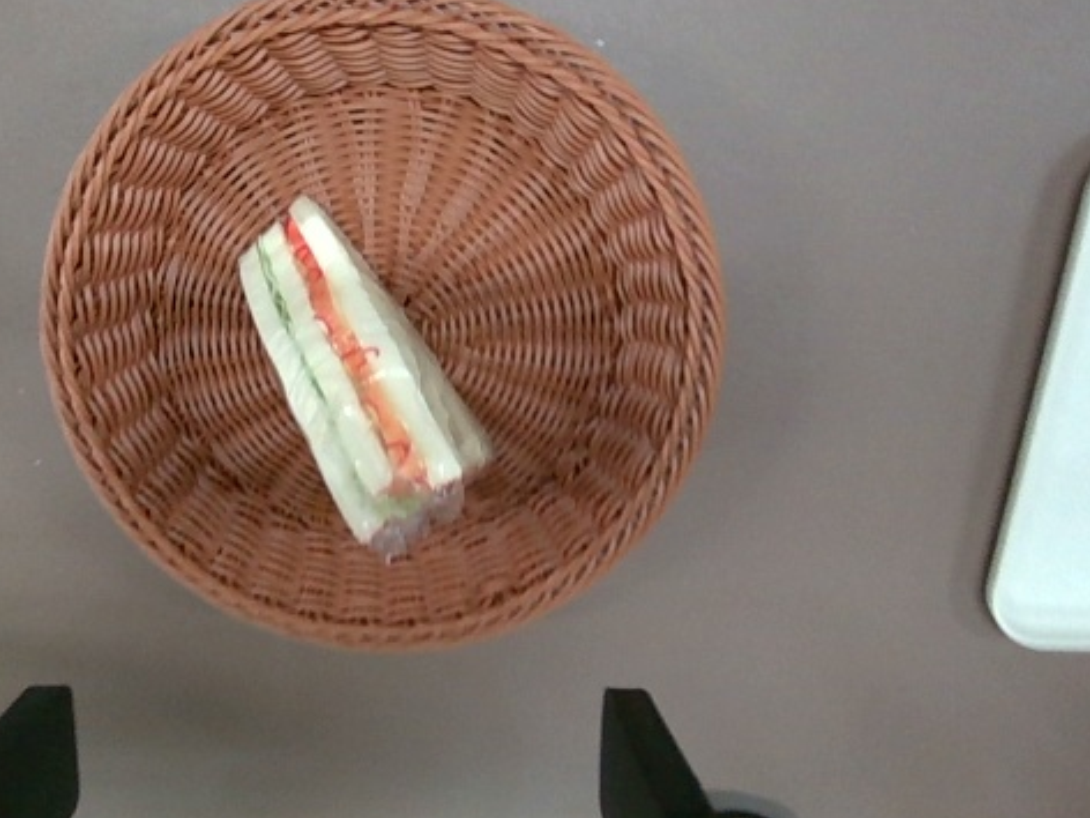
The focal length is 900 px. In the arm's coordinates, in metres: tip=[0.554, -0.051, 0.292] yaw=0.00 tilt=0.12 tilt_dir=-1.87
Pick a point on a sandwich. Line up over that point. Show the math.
Sandwich: at (361, 375)
Where the gripper would land: (392, 423)
Offset right in the picture ≈ -0.012 m
Offset up in the picture ≈ 0.014 m
Picture right, in the arm's axes = (cos(yaw), sin(yaw)) = (cos(0.00), sin(0.00)) = (1.000, 0.000)
Picture up, in the arm's axes = (-sin(yaw), cos(yaw)) = (0.000, 1.000)
Move = offset right · picture right + offset up · picture up = -0.012 · (1.000, 0.000) + 0.014 · (0.000, 1.000) = (-0.012, 0.014) m
Goal = tip + move = (0.554, -0.051) + (-0.012, 0.014) = (0.542, -0.037) m
Length of the move = √((-0.012)² + 0.014²) = 0.018 m
Lined up to begin with (within 0.02 m)? 0.018 < 0.02, so yes
